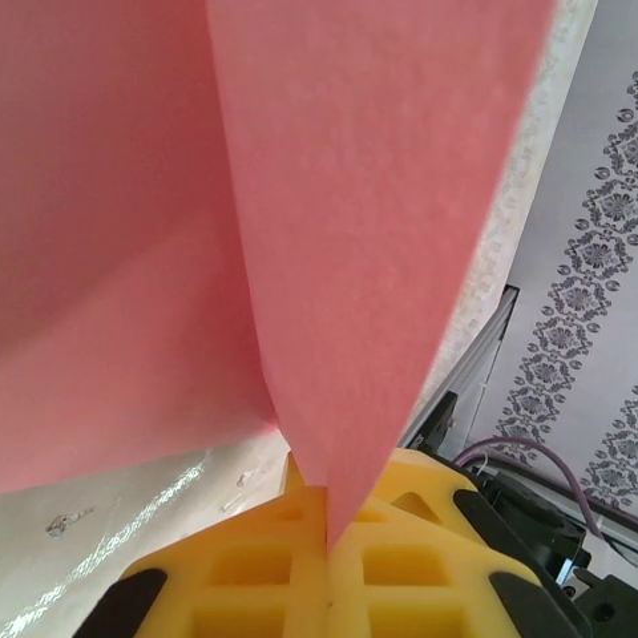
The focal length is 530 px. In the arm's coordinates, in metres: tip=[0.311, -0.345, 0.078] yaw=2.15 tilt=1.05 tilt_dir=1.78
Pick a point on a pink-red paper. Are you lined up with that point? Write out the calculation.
Pink-red paper: at (95, 306)
Spot straight below the gripper: (98, 376)
Offset right in the image: about 0.006 m
Offset up in the image: about 0.016 m
Image right, in the arm's axes = (cos(yaw), sin(yaw)) = (cos(2.15), sin(2.15)) = (-0.547, 0.837)
Image up, in the arm's axes = (-sin(yaw), cos(yaw)) = (-0.837, -0.547)
Move = offset right * image right + offset up * image up = 0.006 * (-0.547, 0.837) + 0.016 * (-0.837, -0.547) = (-0.017, -0.004) m
New position = tip + move = (0.311, -0.345) + (-0.017, -0.004) = (0.294, -0.349) m
Length of the move = sqrt((-0.017)^2 + (-0.004)^2) = 0.017 m
Lined up (within 0.02 m)? 0.017 < 0.02, so yes
